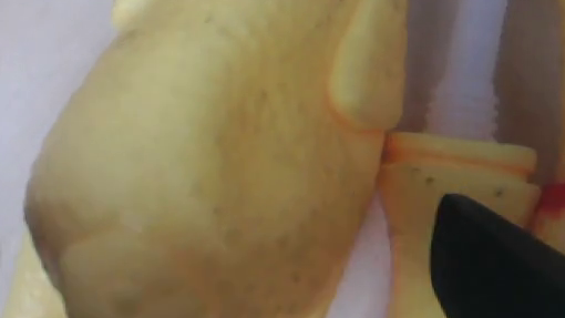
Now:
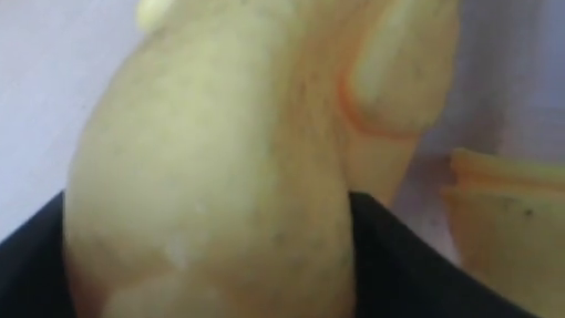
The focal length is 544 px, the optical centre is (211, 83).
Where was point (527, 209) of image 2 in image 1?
[427, 177]
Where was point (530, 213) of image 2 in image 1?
[429, 180]
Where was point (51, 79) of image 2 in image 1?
[25, 70]
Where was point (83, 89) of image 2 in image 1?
[54, 79]
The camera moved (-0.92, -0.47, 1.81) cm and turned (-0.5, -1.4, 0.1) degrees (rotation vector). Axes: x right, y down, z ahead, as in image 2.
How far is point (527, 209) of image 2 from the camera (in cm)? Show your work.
Match in image 1: (427, 177)
Lens distortion: small
Without the rotation = (427, 177) rotated by (0.5, 1.4, -0.1) degrees = (442, 173)
Disparity in x = 442 - 527 = -85 px
Pixels from centre = 442 - 211 = 231 px
Depth = (focal length * move right - pixels from centre * move ahead) / disparity = (544 * (-0.92) - 231 * 1.81) / (-85) = (-500.48 - 418.11) / (-85) = -918.59 / (-85) = 10.8 cm
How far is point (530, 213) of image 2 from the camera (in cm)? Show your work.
Match in image 1: (429, 180)
Lens distortion: small
Without the rotation = (429, 180) rotated by (0.5, 1.4, -0.1) degrees = (444, 176)
Disparity in x = 444 - 530 = -86 px
Pixels from centre = 444 - 211 = 233 px
Depth = (focal length * move right - pixels from centre * move ahead) / disparity = (544 * (-0.92) - 233 * 1.81) / (-86) = (-500.48 - 421.73) / (-86) = -922.21 / (-86) = 10.7 cm
